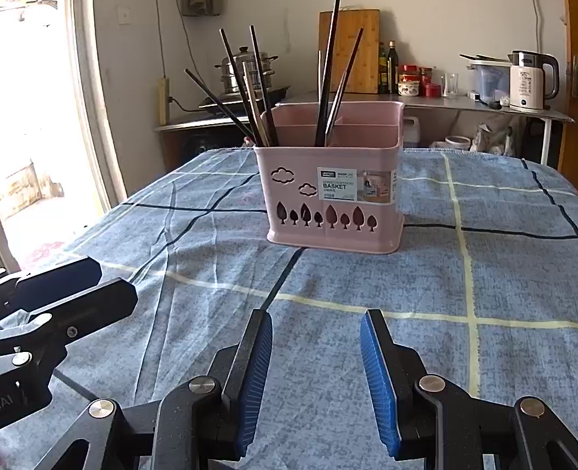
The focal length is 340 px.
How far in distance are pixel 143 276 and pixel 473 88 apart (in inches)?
65.64

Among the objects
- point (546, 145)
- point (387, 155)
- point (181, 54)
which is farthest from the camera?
point (181, 54)

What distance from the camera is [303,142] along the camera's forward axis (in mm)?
362

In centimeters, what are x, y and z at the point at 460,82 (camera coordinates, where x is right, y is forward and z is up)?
(82.7, 138.4, 75.1)

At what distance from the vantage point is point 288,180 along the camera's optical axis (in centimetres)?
34.5

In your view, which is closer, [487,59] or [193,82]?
[487,59]

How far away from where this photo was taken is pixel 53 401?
0.197 metres

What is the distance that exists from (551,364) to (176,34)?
75.50 inches

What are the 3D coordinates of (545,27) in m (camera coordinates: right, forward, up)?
(1.236, 1.067, 1.031)

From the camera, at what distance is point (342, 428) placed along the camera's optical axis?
0.579 feet

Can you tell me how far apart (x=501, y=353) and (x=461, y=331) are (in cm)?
3.7

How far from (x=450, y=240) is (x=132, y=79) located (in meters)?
1.537

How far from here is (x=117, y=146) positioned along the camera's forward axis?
1358mm

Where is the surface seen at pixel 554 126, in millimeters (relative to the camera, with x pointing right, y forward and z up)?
(1097, 1040, 458)

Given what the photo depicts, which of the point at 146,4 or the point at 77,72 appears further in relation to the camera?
the point at 146,4

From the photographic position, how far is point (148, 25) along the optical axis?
1323 millimetres

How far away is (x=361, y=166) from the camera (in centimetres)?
30.4

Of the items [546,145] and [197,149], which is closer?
[546,145]

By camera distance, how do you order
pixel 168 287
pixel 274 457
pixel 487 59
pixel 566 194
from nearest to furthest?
pixel 274 457
pixel 168 287
pixel 566 194
pixel 487 59

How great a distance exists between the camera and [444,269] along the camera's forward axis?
0.293 m

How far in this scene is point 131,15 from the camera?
4.001 feet

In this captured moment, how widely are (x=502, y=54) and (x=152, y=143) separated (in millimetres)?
1781

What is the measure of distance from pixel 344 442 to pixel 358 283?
0.507 feet
